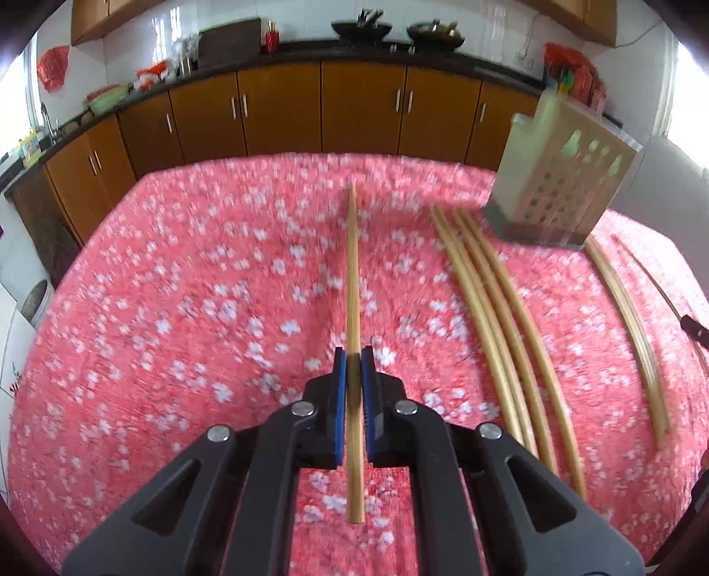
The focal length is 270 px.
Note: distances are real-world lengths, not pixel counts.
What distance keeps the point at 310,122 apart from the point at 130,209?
42.79 inches

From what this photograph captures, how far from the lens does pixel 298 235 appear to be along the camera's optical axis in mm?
209

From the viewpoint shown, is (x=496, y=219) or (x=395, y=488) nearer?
(x=395, y=488)

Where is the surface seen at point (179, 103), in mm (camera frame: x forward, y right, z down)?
(884, -843, -899)

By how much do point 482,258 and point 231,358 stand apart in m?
0.193

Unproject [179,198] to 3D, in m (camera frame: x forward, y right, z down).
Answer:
(0.249, -0.195, -0.102)

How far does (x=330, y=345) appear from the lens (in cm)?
15.0

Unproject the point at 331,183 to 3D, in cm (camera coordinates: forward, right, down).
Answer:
(26.3, -2.2, -10.8)

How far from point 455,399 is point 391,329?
5.5cm

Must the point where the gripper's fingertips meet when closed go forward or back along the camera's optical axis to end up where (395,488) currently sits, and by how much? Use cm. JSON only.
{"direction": "back", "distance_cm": 3.0}

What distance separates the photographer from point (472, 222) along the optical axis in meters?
0.231

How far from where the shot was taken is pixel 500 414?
124mm

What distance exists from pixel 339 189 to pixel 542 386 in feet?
0.787

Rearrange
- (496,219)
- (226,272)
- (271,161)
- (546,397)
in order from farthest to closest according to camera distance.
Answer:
(271,161) > (496,219) > (226,272) > (546,397)

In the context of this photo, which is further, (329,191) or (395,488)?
(329,191)

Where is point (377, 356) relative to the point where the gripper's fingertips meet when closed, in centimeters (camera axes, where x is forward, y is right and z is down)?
(1.5, 1.3, 0.2)

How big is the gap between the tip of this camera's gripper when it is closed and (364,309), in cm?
4.3

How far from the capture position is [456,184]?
0.915 feet

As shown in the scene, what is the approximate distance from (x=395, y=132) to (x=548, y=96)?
1.206 m

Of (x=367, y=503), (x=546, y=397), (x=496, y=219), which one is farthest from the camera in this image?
(x=496, y=219)

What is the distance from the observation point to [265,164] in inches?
11.48

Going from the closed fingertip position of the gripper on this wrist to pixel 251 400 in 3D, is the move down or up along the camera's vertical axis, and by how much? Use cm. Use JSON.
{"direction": "down", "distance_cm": 2.3}

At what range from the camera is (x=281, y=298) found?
0.169 m

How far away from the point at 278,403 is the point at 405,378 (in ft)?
0.222

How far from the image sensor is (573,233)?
0.682 ft

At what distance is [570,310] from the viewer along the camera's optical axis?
0.560 ft

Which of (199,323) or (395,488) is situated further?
(199,323)
